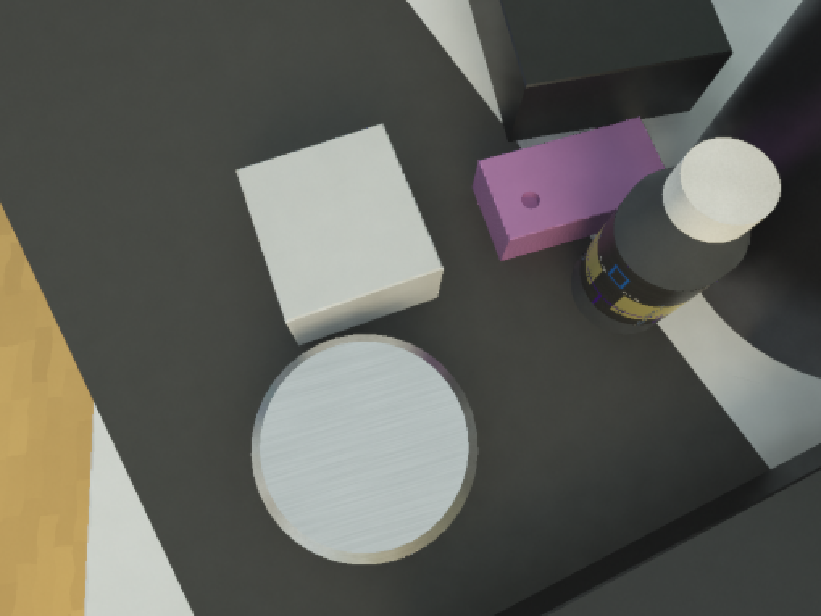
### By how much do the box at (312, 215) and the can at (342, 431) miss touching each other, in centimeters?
1 centimeter

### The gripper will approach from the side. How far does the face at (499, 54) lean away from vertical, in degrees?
0 deg

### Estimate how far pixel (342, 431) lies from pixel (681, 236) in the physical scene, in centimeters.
13 centimeters

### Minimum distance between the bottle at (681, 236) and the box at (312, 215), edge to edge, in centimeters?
6 centimeters

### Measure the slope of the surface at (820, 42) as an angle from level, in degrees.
88 deg

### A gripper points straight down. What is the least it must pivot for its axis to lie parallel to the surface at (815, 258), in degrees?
2 deg

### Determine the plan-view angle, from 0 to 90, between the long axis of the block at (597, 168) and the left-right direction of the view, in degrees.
17 deg

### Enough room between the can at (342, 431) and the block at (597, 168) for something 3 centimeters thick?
Yes

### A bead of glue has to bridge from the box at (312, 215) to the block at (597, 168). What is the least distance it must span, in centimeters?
3 centimeters

